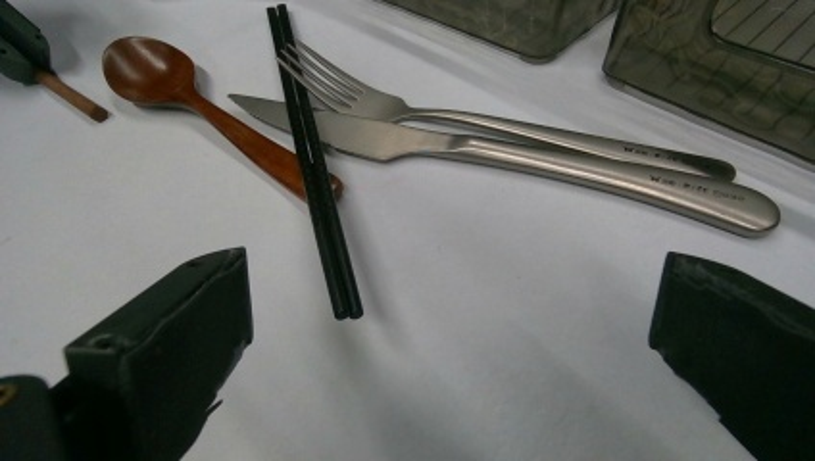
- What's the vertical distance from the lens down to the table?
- 12.2 cm
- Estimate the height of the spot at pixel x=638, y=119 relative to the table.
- 0.0 cm
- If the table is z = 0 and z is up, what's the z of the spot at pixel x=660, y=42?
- 2.4 cm
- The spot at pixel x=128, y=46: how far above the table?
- 2.1 cm
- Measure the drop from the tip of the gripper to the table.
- 2.8 cm
